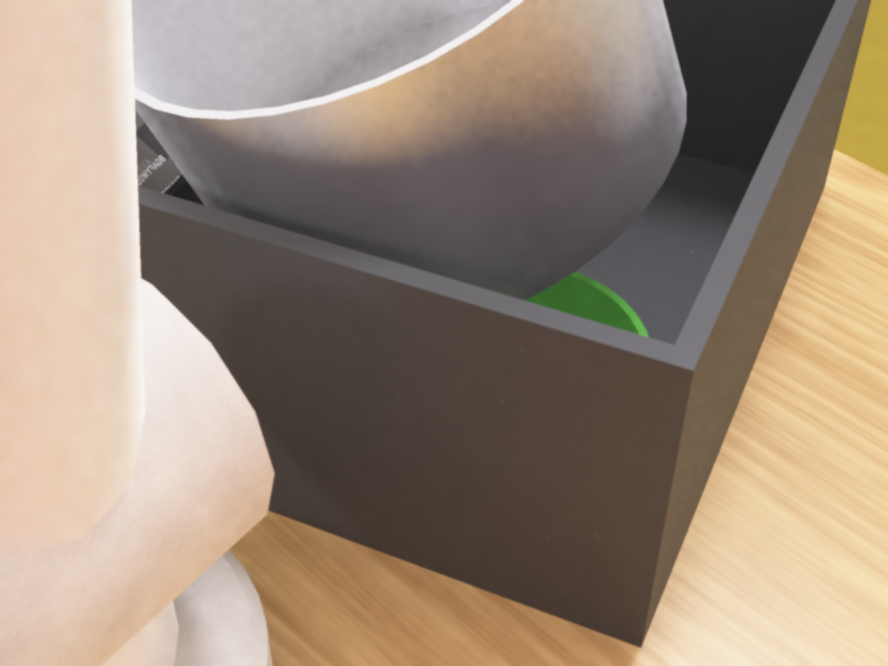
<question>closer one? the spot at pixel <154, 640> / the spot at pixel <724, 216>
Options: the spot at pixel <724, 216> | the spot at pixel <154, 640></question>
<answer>the spot at pixel <154, 640></answer>
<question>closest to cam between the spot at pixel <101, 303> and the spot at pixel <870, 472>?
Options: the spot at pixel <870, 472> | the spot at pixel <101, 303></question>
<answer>the spot at pixel <101, 303></answer>
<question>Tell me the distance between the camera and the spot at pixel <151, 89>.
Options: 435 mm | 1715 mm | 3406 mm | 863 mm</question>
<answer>435 mm</answer>
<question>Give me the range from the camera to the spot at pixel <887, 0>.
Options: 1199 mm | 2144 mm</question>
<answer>2144 mm</answer>
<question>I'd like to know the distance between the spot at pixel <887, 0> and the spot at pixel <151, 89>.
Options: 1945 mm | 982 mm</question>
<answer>1945 mm</answer>
